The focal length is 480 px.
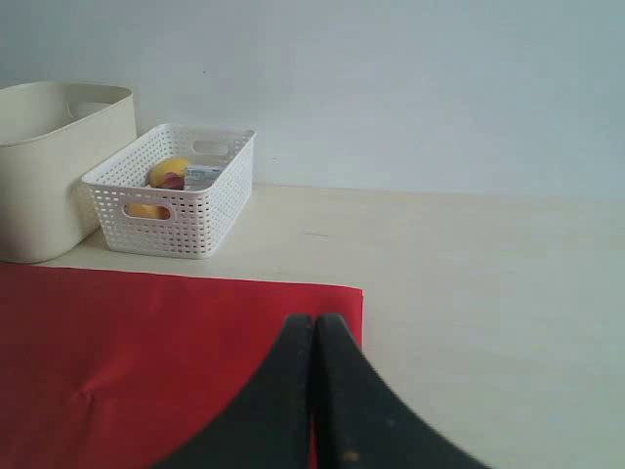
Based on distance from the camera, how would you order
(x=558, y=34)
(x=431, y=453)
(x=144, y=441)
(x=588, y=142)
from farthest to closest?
1. (x=588, y=142)
2. (x=558, y=34)
3. (x=144, y=441)
4. (x=431, y=453)

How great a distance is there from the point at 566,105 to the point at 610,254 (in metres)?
0.193

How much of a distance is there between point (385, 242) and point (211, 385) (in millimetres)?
282

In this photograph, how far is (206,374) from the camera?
0.389 meters

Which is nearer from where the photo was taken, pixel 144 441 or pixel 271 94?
pixel 144 441

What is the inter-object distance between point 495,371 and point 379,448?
38.4 cm

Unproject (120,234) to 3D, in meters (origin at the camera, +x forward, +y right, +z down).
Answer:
(0.546, -0.214, 0.021)

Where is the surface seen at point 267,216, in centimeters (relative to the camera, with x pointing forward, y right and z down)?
(63.8, -5.7, 0.1)

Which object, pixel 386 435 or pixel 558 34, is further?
pixel 558 34

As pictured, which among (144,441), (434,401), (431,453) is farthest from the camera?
(434,401)

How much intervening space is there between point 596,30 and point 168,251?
21.95 inches

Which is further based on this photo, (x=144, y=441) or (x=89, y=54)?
(x=89, y=54)

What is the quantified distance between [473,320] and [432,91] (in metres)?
0.310

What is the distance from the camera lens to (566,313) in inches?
18.60

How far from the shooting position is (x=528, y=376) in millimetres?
401

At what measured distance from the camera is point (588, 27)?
1.862 feet

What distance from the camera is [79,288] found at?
1.561 feet

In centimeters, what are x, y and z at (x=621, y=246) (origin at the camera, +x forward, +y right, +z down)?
(58.3, 37.3, 3.7)

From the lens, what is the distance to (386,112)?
2.132ft

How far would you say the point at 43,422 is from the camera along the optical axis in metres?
0.350

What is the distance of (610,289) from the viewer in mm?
507

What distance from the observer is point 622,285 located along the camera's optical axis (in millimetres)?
514

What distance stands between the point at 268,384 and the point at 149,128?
681 mm
